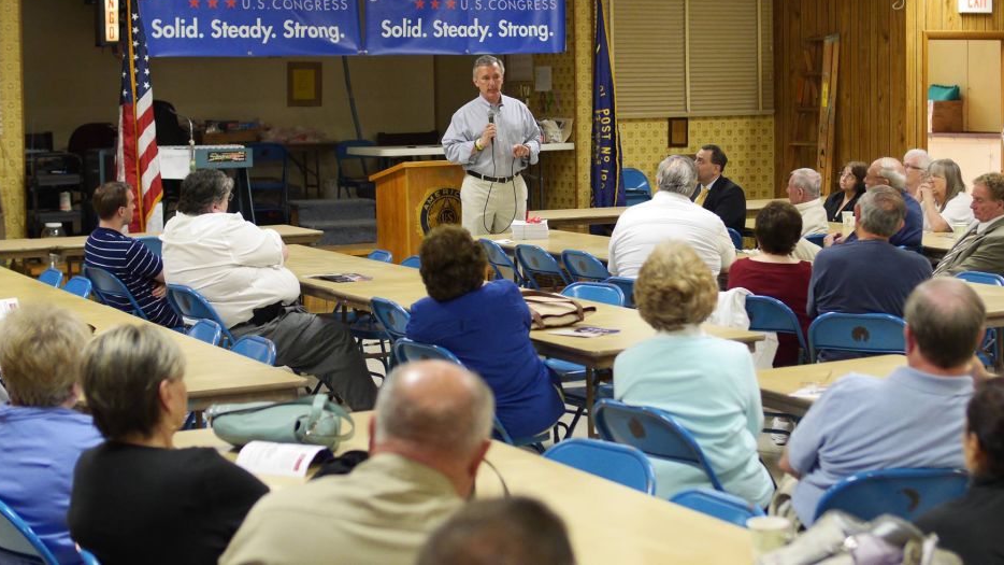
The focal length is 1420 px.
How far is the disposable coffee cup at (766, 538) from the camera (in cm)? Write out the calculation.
Edge pixels: (747, 528), (792, 528)
Real span ≈ 7.1 cm
Apparent span = 792 - 747 = 45 px
Depth = focal length · real span / apparent span = 1420 · 7.1 / 45 = 224.0 cm
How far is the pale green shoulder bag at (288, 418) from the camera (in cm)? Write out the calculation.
Edge pixels: (205, 418), (353, 422)
Real span ≈ 35.6 cm
Apparent span = √((353 - 205)² + (422 - 418)²) = 148 px
Depth = focal length · real span / apparent span = 1420 · 35.6 / 148 = 341.6 cm
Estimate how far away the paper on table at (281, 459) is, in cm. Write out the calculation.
Edge pixels: (237, 454), (315, 460)
Real span ≈ 18.0 cm
Apparent span = √((315 - 237)² + (460 - 454)²) = 78 px
Depth = focal length · real span / apparent span = 1420 · 18.0 / 78 = 327.7 cm
